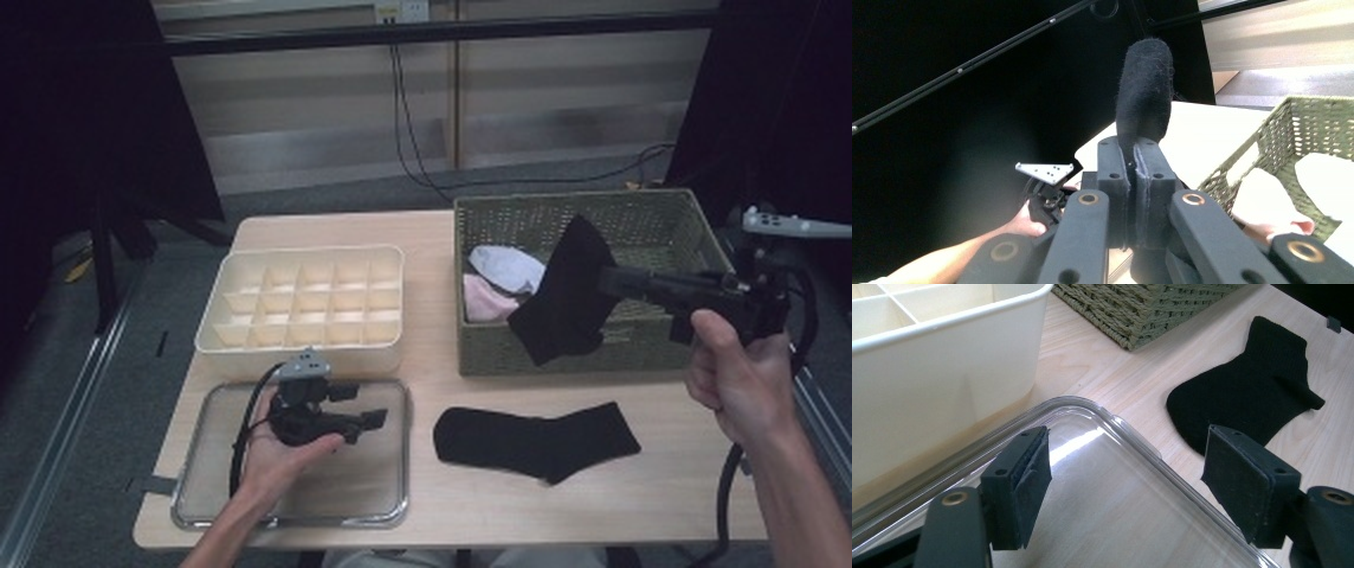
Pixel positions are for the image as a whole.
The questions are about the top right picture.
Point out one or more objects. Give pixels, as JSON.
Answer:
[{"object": "sock", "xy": [1143, 89]}]

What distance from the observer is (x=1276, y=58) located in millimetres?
1454

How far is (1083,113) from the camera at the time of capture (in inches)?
61.42

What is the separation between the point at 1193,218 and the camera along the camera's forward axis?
0.063 meters

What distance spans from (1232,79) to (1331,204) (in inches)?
79.16

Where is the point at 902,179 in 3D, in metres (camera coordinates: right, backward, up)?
(-0.903, -1.150, -0.173)

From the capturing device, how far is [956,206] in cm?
128.5

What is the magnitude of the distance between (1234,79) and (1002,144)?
184.8 cm

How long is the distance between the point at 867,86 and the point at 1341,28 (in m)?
2.063

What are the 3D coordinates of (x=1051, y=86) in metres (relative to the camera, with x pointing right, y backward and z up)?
(-0.282, -1.424, 0.299)

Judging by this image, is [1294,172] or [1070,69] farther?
[1070,69]

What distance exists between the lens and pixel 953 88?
1.179 meters

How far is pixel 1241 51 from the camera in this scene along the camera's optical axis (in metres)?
1.582

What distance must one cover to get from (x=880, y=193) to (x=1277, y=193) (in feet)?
4.750

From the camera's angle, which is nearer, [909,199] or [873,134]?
[873,134]

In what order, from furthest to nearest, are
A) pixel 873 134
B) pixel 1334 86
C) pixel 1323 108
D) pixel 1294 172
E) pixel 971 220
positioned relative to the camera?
pixel 1334 86
pixel 971 220
pixel 873 134
pixel 1294 172
pixel 1323 108

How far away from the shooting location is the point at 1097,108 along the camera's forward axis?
5.260ft

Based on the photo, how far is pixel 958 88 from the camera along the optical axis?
3.906 feet
